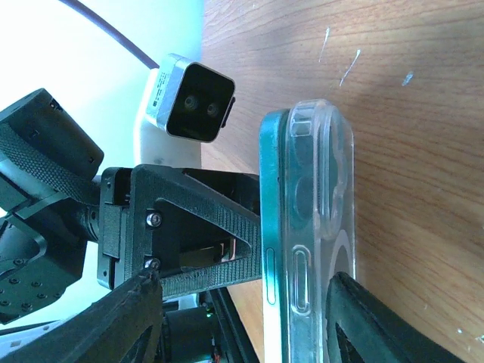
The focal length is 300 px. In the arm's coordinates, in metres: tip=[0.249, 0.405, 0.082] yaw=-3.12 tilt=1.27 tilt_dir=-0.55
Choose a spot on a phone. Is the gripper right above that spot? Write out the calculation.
Phone: pixel (306, 143)
Spot straight below the gripper: (414, 262)
Offset right in the picture ≈ 0.014 m, ignoring height (the point only appears left of the landing spot because of the viewpoint)
Offset up in the picture ≈ 0.044 m
Picture right, in the arm's axes = (cos(yaw), sin(yaw)) = (cos(-3.12), sin(-3.12)) = (-1.000, -0.022)
Picture up, in the arm's axes = (-sin(yaw), cos(yaw)) = (0.022, -1.000)
Move = offset right × picture right + offset up × picture up = 0.014 × (-1.000, -0.022) + 0.044 × (0.022, -1.000) = (-0.013, -0.044) m
Goal = tip + move = (0.249, 0.405) + (-0.013, -0.044) = (0.236, 0.361) m
Length of the move = √((-0.013)² + (-0.044)²) = 0.046 m
Lined up (within 0.02 m)? 0.046 ≥ 0.02, so no
